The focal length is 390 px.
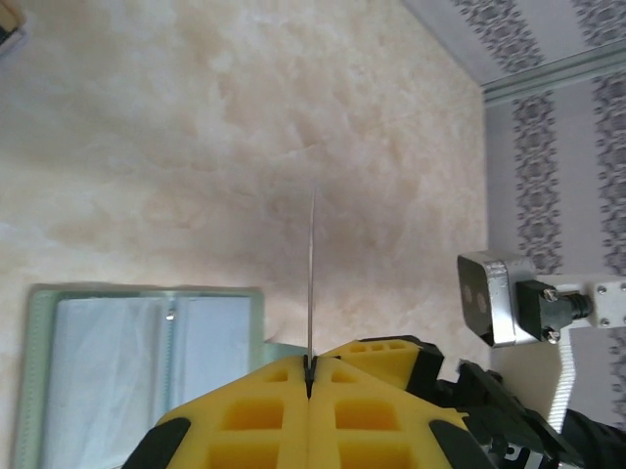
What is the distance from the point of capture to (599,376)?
62.6 cm

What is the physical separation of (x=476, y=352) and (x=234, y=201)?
0.535 meters

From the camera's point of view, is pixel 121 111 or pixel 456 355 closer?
pixel 121 111

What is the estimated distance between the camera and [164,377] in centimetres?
25.0

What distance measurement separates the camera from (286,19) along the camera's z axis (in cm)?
35.8

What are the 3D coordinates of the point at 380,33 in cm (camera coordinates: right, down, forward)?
(9.4, -25.8, 48.3)

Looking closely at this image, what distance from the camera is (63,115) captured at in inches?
8.58

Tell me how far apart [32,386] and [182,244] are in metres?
0.115

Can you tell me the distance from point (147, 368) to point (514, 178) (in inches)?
29.81

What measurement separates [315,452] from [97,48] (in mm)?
266

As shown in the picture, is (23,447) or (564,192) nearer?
(23,447)

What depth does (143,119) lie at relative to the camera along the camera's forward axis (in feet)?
0.828

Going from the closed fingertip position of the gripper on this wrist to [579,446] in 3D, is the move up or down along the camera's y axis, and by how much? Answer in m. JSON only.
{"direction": "down", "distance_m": 0.062}

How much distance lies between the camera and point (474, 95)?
0.723 m

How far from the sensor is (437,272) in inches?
21.86

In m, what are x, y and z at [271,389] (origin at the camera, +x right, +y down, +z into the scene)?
(-0.007, 0.029, 0.074)

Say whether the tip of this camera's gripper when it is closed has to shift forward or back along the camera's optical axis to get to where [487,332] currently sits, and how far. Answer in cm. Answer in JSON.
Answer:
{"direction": "forward", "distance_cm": 8.7}

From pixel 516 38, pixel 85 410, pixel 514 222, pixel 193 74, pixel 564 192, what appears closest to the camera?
pixel 85 410

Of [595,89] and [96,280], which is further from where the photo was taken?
[595,89]

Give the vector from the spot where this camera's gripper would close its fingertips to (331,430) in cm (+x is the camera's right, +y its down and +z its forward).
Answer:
(0.3, -0.4, -3.4)

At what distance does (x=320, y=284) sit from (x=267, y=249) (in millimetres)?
73

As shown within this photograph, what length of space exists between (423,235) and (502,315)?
1.206ft

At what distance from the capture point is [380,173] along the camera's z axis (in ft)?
1.512

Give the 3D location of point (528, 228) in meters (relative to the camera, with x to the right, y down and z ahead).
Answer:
(0.425, -0.018, 0.730)

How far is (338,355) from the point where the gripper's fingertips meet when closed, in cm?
13.6

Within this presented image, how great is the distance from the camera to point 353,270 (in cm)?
40.9

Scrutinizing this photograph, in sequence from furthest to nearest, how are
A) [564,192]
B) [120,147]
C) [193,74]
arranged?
[564,192] → [193,74] → [120,147]
